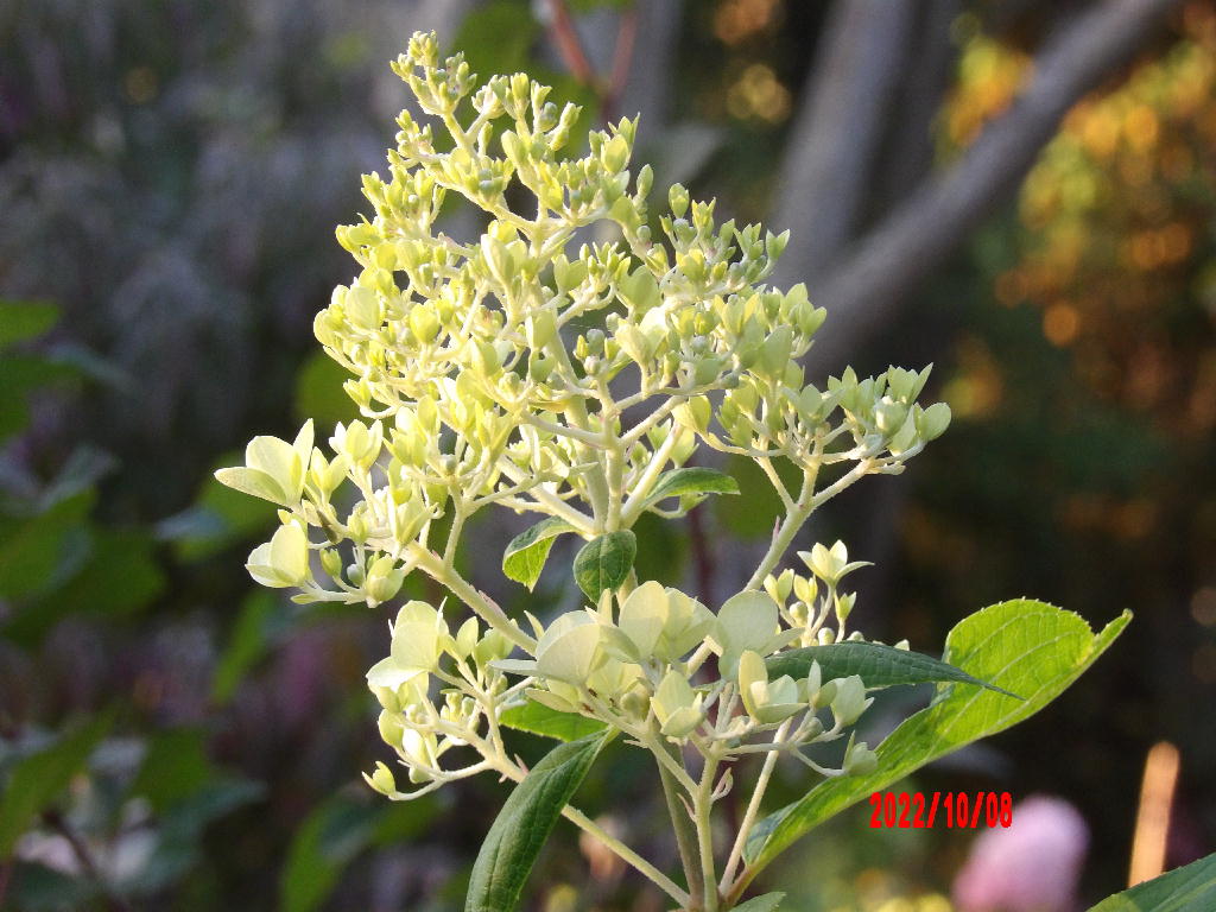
[request] Any idea how wide the cluster of buds at x=569, y=436 is, in centimeters?
[reply] 15.7 centimeters
[request] What's the camera's distance to the cluster of buds at x=569, y=436, in centimeters?
[reply] 35.1 centimeters
